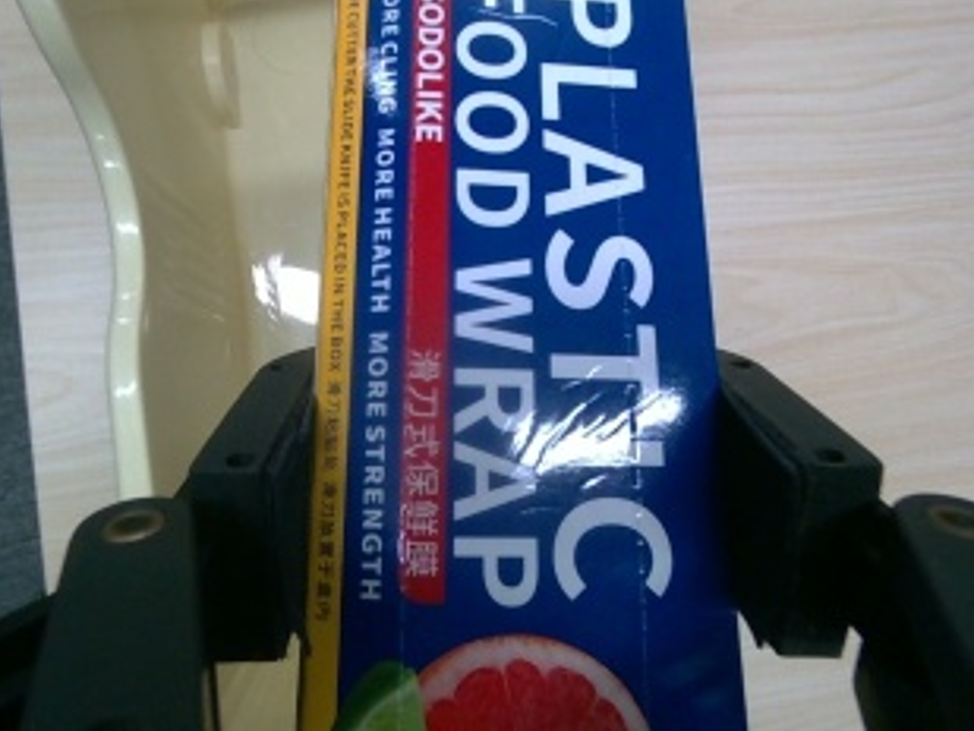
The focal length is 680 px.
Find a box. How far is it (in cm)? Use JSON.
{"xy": [518, 609], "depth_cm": 8.1}
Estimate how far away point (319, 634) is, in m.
0.080
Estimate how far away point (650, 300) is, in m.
0.093
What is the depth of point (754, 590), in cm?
8.0
